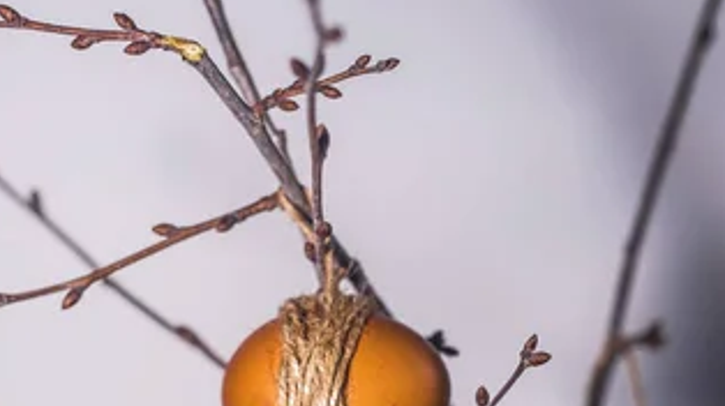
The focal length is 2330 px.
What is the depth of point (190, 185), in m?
0.753
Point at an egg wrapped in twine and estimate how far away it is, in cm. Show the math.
Position in the image: (333, 395)
Opposite edges: (222, 404), (449, 384)
Span in the image = sqrt((449 - 222)^2 + (404 - 384)^2) = 228 px
Actual span: about 5.6 cm
Depth = focal length * actual span / span in the image = 2330 * 5.6 / 228 = 57.2 cm
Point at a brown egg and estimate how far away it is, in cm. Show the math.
Position in the image: (372, 393)
Opposite edges: (222, 397), (449, 391)
Span in the image = sqrt((449 - 222)^2 + (397 - 391)^2) = 227 px
Actual span: about 5.6 cm
Depth = focal length * actual span / span in the image = 2330 * 5.6 / 227 = 57.5 cm
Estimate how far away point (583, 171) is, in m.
0.767
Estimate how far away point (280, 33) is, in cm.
74.9
